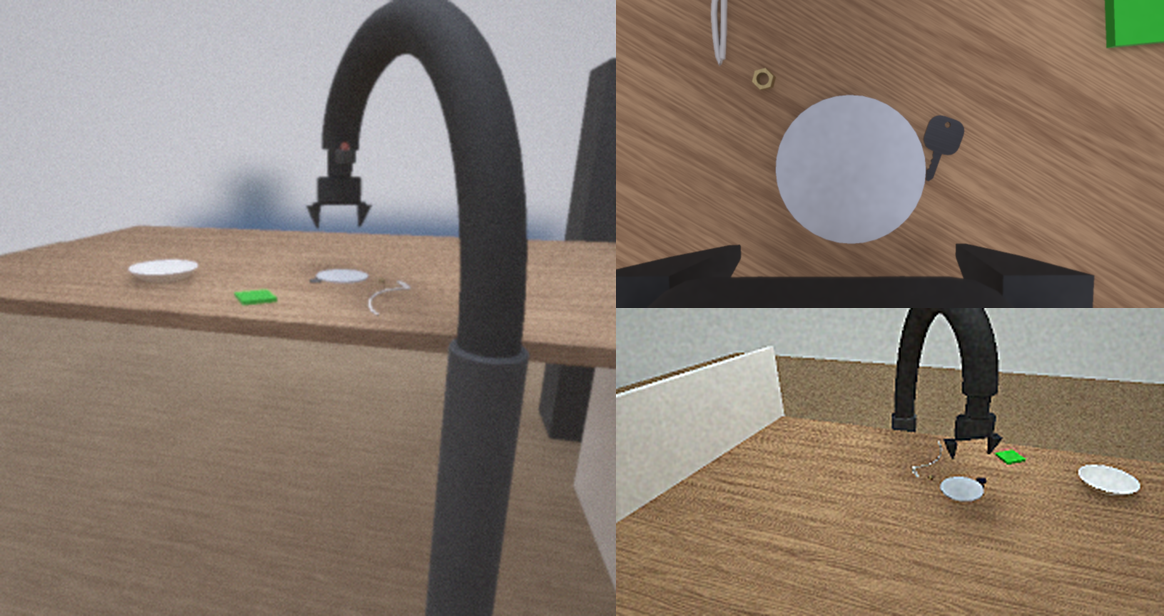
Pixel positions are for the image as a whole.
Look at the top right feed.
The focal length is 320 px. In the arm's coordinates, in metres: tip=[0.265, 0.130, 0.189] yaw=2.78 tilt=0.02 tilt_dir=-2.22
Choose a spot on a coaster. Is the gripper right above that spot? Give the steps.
Coaster: at (851, 169)
Spot straight below the gripper: (856, 192)
Error right in the image: about -0.003 m
Error up in the image: about 0.016 m
Image right, in the arm's axes = (cos(yaw), sin(yaw)) = (cos(2.78), sin(2.78)) = (-0.935, 0.354)
Image up, in the arm's axes = (-sin(yaw), cos(yaw)) = (-0.354, -0.935)
Move = error right * image right + error up * image up = -0.003 * (-0.935, 0.354) + 0.016 * (-0.354, -0.935) = (-0.003, -0.016) m
New position = tip + move = (0.265, 0.130) + (-0.003, -0.016) = (0.262, 0.114) m
Distance to move = sqrt((-0.003)^2 + (-0.016)^2) = 0.016 m
Lined up (within 0.02 m)? 0.016 < 0.02, so yes
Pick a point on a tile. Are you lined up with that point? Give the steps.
Tile: at (1134, 5)
Spot straight below the gripper: (856, 192)
Error right in the image: about 0.180 m
Error up in the image: about 0.120 m
Image right, in the arm's axes = (cos(yaw), sin(yaw)) = (cos(2.78), sin(2.78)) = (-0.935, 0.354)
Image up, in the arm's axes = (-sin(yaw), cos(yaw)) = (-0.354, -0.935)
Move = error right * image right + error up * image up = 0.180 * (-0.935, 0.354) + 0.120 * (-0.354, -0.935) = (-0.211, -0.048) m
New position = tip + move = (0.265, 0.130) + (-0.211, -0.048) = (0.054, 0.082) m
Distance to move = sqrt((-0.211)^2 + (-0.048)^2) = 0.216 m
Lined up (within 0.02 m)? 0.216 >= 0.02, so no
